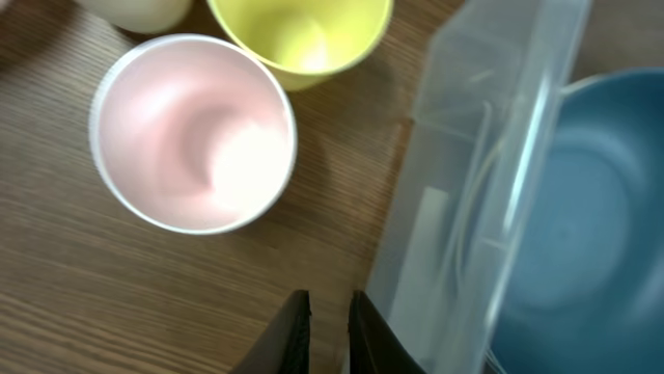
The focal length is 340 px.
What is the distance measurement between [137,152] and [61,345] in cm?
14.4

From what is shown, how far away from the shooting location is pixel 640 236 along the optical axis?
23.6cm

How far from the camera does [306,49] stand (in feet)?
0.720

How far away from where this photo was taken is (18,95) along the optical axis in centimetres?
18.9

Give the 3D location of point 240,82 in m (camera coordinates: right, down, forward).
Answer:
(-0.044, -0.050, 0.161)

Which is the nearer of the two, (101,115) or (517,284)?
(101,115)

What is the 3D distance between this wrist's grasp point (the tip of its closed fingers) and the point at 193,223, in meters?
0.075

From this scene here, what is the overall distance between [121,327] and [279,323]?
0.191 meters

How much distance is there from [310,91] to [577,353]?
0.244m

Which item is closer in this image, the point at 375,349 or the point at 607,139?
the point at 375,349

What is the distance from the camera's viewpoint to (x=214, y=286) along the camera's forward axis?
0.718ft

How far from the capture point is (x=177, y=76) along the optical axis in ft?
0.516

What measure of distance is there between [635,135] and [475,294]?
7.72 inches

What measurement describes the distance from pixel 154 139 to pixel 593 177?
0.282 m

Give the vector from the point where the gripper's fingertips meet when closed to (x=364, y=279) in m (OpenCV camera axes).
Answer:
(0.023, 0.032, 0.144)

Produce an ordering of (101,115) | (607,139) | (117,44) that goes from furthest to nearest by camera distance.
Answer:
(607,139) → (117,44) → (101,115)

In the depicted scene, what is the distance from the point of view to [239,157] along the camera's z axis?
212mm

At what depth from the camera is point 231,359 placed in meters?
0.224

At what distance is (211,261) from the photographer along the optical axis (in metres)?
0.218

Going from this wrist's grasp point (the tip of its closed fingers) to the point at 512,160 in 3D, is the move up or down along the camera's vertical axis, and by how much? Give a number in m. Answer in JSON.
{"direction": "up", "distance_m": 0.043}

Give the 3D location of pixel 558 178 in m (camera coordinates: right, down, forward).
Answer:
(0.158, -0.007, 0.233)

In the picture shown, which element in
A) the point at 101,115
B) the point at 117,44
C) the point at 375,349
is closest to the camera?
the point at 375,349

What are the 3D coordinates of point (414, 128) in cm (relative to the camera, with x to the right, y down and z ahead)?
(5.8, -4.2, 23.9)

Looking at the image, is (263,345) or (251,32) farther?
(251,32)

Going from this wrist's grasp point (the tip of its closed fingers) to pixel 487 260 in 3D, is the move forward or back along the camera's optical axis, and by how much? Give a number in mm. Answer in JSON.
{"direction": "forward", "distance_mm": 22}

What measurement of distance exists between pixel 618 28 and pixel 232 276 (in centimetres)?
35.3

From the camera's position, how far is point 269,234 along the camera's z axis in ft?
0.735
